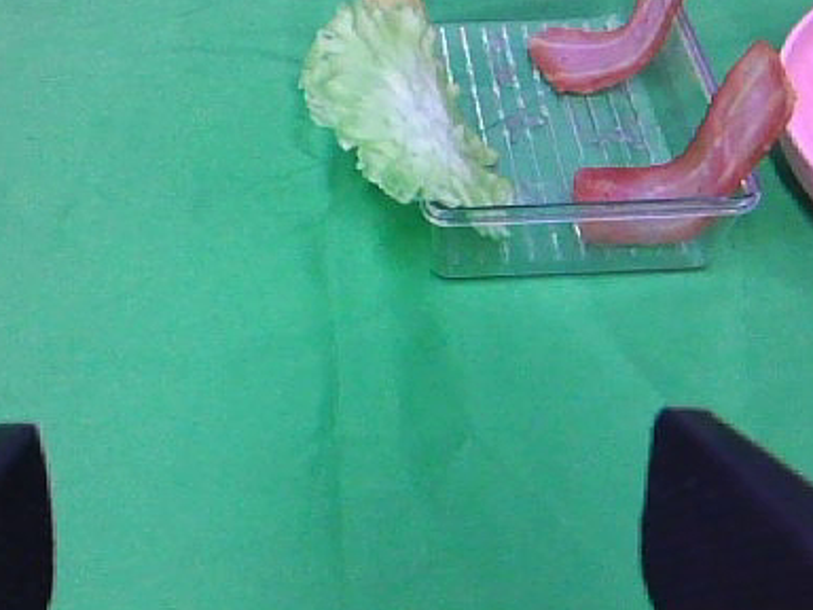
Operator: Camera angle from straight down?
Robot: 36°
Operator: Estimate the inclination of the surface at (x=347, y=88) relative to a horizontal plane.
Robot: 22°
